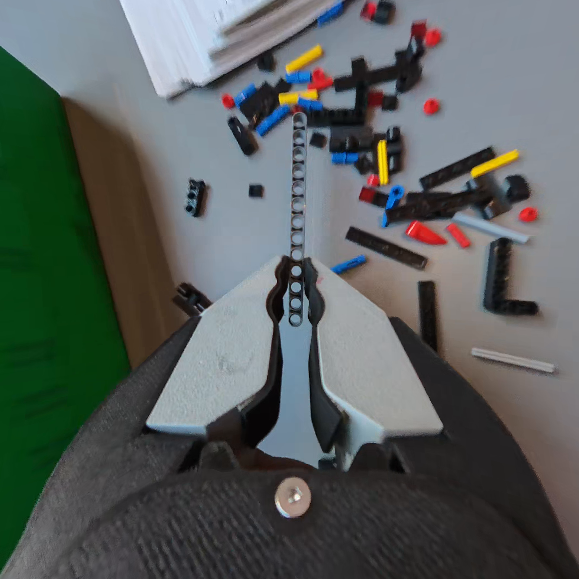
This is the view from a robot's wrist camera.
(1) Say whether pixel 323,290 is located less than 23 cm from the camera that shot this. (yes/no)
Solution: yes
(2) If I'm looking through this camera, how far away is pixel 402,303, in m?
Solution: 0.173 m
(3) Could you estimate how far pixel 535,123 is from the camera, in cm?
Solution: 15.8 cm
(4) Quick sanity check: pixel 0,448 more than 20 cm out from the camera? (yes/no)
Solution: no
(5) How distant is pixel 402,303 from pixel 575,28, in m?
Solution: 0.170 m
